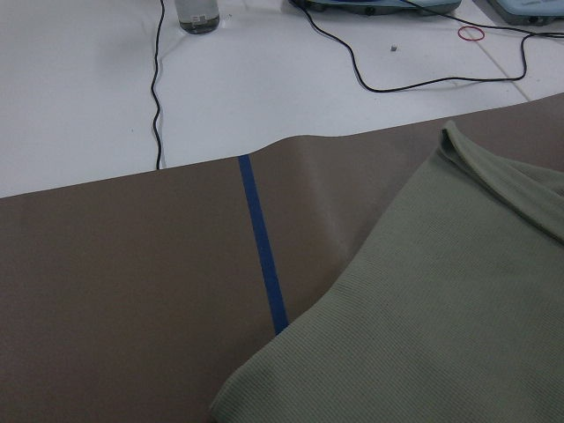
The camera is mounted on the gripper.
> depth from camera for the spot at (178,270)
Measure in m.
Close to 0.308 meters.
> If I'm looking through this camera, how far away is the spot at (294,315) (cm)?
It's 28.5 centimeters away.
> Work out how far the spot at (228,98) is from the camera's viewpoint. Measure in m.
I'd say 0.588 meters.
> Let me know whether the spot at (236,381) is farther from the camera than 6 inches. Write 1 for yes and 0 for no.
1
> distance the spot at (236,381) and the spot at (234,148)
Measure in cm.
Around 33.3 centimeters, point to point.
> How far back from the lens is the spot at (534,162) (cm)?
Maybe 35.9 centimeters.
